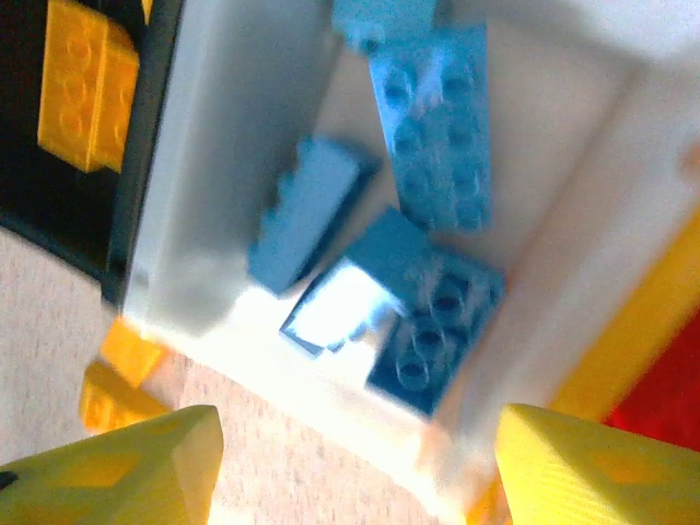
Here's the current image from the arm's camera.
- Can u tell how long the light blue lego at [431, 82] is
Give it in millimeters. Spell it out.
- sixty-one millimetres
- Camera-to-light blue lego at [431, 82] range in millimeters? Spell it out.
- one hundred twenty-four millimetres
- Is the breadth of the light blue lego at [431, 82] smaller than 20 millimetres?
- no
